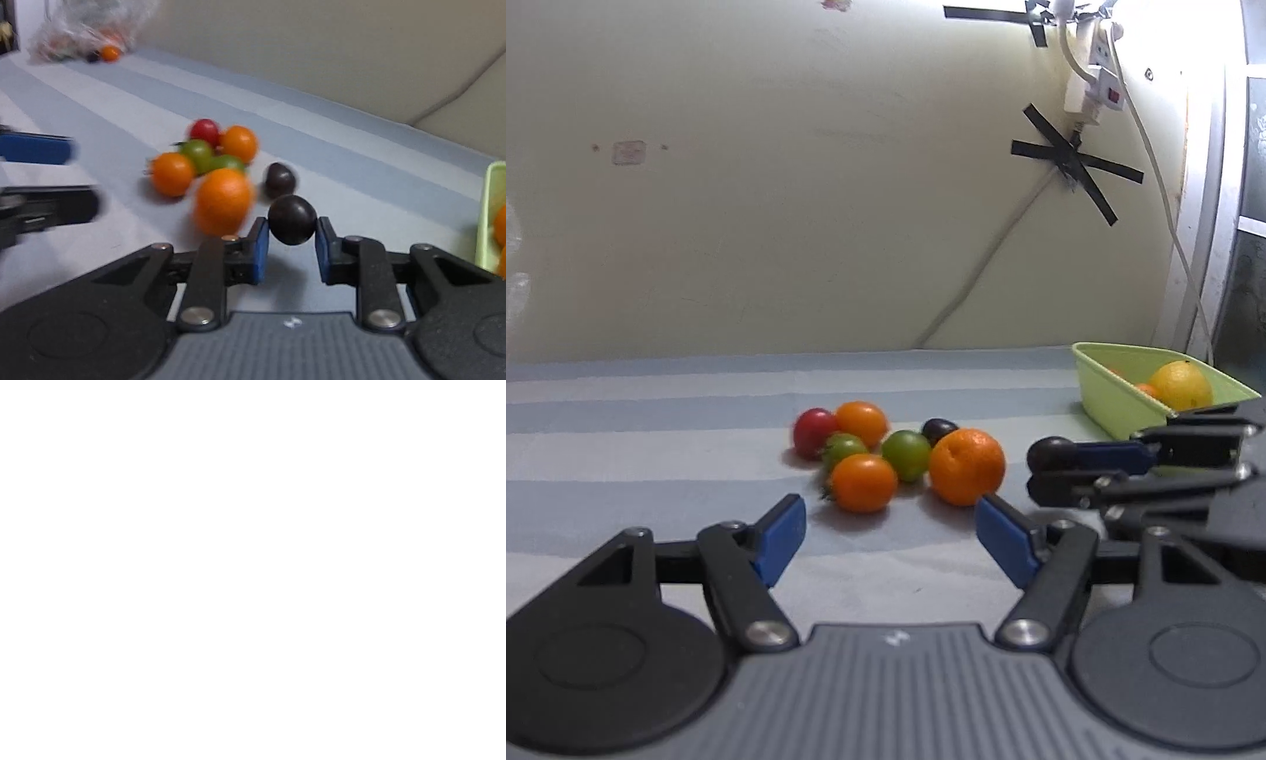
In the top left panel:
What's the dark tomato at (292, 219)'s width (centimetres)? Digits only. 2.2
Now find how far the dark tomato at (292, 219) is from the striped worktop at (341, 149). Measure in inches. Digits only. 7.3
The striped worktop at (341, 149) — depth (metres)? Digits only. 0.309
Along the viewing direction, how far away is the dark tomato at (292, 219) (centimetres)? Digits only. 13.3
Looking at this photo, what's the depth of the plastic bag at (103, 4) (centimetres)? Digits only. 44.3
